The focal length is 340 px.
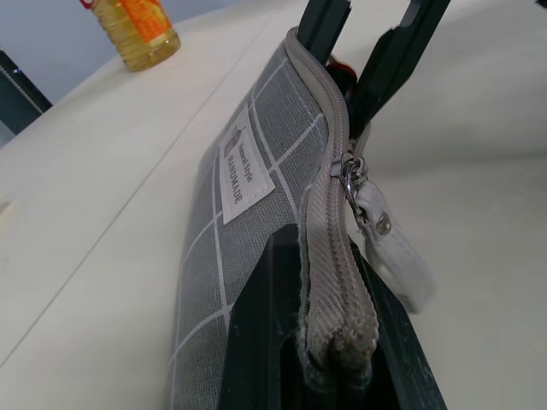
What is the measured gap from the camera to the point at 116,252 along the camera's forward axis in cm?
23.3

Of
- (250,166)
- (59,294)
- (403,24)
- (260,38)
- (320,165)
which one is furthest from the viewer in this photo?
(260,38)

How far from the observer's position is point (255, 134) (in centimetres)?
15.2

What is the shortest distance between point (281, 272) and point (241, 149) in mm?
101

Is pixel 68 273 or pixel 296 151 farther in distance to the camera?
pixel 68 273

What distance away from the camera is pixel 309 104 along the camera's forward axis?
119 millimetres

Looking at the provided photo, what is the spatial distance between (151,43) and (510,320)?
1.903ft

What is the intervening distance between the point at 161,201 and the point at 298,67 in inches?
6.44

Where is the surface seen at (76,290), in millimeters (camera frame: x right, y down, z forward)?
(-129, 55, 221)

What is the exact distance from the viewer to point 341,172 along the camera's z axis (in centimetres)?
8.6

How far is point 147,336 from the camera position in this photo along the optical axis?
17.0cm

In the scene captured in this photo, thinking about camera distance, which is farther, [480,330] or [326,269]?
[480,330]

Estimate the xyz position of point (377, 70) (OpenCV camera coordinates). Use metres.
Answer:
(0.036, -0.047, 0.115)

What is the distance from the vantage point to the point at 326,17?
0.126 meters

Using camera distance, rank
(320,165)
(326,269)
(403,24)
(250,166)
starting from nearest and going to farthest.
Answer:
(326,269) → (320,165) → (403,24) → (250,166)

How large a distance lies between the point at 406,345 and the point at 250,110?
0.441 feet

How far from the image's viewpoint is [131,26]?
513 millimetres

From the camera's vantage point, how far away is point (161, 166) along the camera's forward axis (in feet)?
0.966

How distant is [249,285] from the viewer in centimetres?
7.0

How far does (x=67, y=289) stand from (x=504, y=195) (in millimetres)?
261

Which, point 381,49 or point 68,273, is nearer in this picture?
point 381,49

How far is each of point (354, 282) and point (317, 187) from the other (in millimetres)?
27

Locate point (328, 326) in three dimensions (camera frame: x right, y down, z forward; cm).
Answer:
(1.0, 2.1, 5.8)
